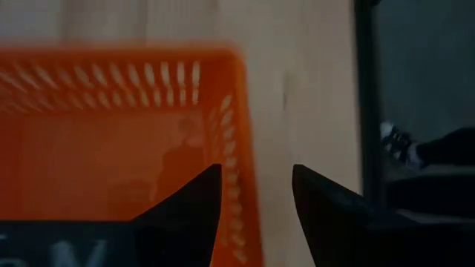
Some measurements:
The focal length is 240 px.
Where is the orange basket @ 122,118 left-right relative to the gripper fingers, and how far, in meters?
Left by 0.080 m.
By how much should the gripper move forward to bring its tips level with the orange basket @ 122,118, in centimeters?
4.3 cm.
